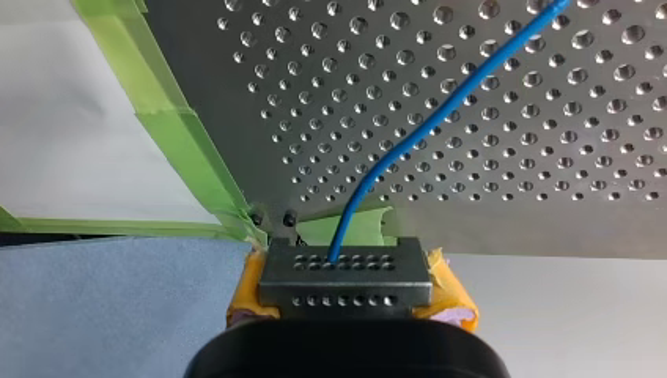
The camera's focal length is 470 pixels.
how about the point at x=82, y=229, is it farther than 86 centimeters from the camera No.
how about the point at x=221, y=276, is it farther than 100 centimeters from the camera No.
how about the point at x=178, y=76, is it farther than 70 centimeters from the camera No.
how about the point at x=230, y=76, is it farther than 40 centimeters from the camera No.
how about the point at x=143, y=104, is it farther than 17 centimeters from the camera Yes.
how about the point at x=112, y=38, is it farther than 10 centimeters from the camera Yes.
